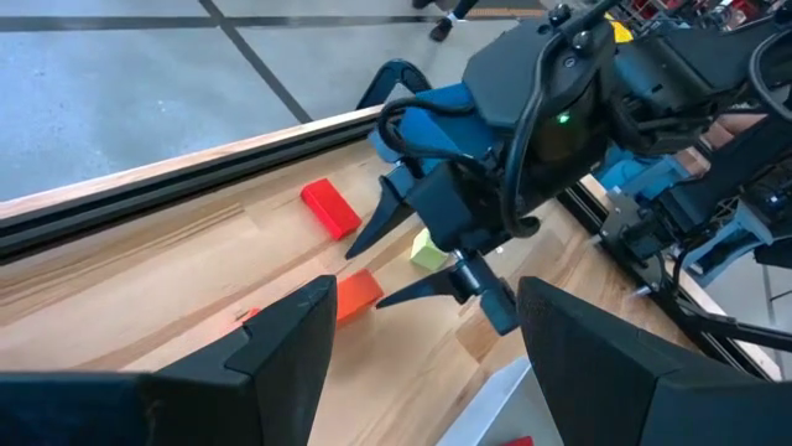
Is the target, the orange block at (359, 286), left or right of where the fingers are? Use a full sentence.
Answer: In this image, the orange block at (359, 286) sits on the gripper's left.
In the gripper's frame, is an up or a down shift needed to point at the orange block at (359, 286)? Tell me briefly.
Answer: Move down.
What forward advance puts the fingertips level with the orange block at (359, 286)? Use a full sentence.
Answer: Measured along the approach axis, the fingertips are short of the orange block at (359, 286) by 20.6cm.
